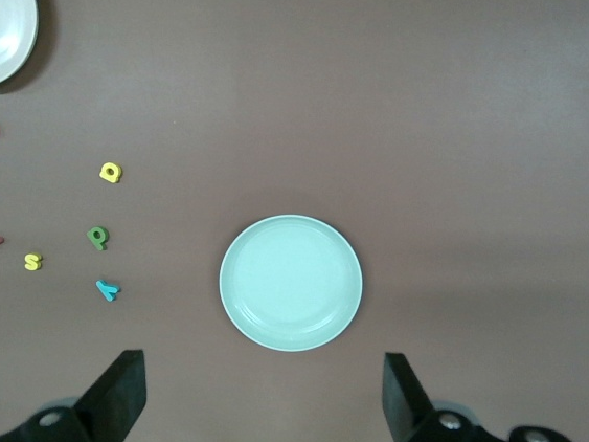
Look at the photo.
How far does the camera sit from the surface at (197, 112)?
Approx. 55.0 cm
How far does the camera sit from the surface at (190, 358)?
Approx. 61.9 cm
How far does the camera sit from the surface at (173, 199)?
Approx. 57.3 cm
